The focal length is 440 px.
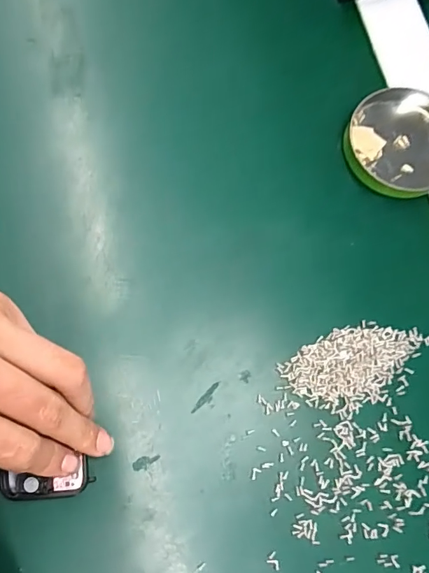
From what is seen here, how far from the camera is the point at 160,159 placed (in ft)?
0.928

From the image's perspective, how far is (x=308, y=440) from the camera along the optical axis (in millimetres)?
238

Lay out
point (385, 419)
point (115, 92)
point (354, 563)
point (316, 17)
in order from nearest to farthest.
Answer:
point (354, 563), point (385, 419), point (115, 92), point (316, 17)

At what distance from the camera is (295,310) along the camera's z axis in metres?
0.260

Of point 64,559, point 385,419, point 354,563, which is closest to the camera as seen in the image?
point 64,559

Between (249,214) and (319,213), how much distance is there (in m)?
0.041

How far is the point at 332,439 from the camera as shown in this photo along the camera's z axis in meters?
0.241

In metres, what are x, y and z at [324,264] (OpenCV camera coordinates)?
(0.057, -0.008, 0.275)

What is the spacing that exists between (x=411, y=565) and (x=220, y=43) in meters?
0.327

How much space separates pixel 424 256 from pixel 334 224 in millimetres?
53

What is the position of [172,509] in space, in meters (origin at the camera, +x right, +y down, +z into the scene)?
(-0.022, 0.114, 0.209)

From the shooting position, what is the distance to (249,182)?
0.285 m

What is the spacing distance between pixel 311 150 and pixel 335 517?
0.692 ft

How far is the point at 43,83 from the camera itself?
27.3 centimetres

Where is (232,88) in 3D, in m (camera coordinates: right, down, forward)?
(0.005, -0.123, 0.321)

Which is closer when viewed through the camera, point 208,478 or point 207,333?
point 208,478

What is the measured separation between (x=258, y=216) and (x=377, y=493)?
0.162 m

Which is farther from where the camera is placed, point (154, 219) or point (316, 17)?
point (316, 17)

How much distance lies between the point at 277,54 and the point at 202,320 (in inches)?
7.55

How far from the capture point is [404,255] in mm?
287

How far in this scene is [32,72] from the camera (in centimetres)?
27.3

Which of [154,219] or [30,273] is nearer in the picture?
[30,273]

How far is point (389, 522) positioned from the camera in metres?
0.233
